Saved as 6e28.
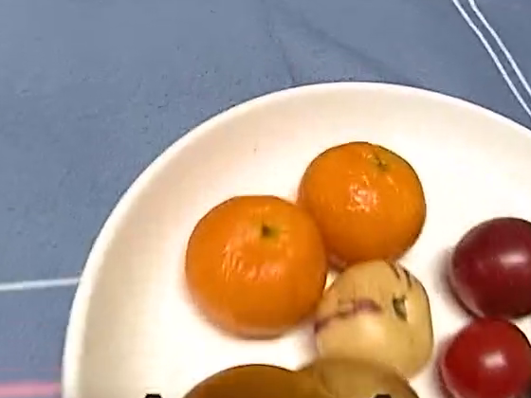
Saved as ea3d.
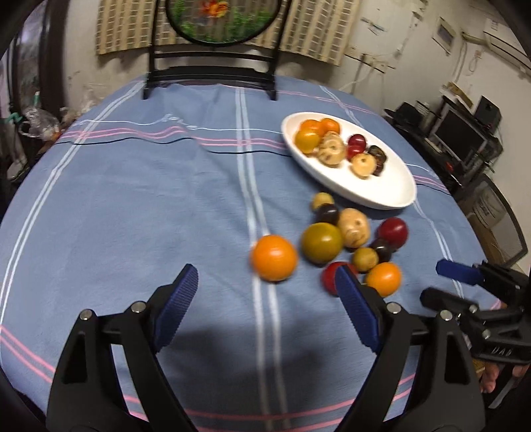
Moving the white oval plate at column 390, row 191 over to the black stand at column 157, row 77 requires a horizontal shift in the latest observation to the left.
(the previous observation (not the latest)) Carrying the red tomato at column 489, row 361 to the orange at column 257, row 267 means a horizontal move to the left in the frame.
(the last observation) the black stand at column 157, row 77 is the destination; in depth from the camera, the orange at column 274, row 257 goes farther
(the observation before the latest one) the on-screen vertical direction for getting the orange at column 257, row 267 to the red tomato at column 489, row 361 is down
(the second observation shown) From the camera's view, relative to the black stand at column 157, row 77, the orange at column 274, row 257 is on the right.
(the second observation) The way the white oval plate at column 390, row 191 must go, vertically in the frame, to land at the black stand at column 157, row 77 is up.
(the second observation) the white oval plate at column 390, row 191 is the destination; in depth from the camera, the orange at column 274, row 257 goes farther
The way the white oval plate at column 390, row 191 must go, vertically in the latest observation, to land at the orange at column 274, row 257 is down.
